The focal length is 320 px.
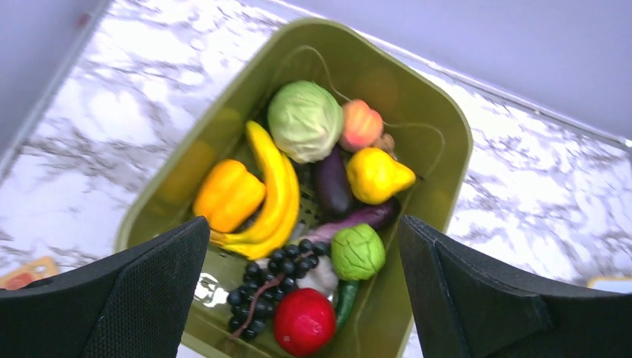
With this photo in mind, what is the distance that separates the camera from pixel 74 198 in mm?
409

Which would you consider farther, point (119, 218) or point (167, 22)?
point (167, 22)

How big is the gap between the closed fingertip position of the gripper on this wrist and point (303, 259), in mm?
243

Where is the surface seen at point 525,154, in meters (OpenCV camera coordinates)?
(0.424, -0.060, 0.657)

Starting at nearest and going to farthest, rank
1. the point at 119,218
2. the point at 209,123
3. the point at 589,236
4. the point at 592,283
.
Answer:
the point at 209,123
the point at 119,218
the point at 592,283
the point at 589,236

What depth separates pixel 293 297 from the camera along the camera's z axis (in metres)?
0.369

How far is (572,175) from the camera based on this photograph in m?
0.676

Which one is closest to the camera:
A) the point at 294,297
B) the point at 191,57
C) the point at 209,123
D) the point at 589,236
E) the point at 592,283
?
the point at 209,123

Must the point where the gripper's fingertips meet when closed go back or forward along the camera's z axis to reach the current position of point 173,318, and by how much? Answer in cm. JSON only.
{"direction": "back", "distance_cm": 3.7}

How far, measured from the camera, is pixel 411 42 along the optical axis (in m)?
0.641

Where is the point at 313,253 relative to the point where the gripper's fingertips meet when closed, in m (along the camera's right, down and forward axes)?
(0.000, 0.068, 0.246)

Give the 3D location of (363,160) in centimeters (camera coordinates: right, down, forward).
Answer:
(5.7, -2.9, 41.7)

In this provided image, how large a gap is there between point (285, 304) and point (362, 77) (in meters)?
0.314

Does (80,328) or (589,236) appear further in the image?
(589,236)

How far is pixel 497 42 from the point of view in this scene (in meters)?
0.600

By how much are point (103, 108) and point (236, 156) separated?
0.687 feet

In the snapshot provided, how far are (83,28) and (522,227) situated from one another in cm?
81.7

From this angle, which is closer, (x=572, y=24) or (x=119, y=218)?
(x=119, y=218)

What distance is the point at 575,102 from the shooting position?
697 millimetres

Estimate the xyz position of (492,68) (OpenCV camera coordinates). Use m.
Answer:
(0.358, -0.236, 0.662)

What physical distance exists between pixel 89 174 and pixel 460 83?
67.4cm

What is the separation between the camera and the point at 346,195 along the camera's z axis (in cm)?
42.3

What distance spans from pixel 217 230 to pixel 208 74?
0.273 meters

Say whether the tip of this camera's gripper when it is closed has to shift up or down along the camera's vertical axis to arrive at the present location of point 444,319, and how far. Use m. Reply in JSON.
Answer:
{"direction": "down", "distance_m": 0.023}

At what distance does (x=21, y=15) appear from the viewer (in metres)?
0.413

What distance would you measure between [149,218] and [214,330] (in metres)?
0.134

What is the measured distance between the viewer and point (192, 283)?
0.427 feet
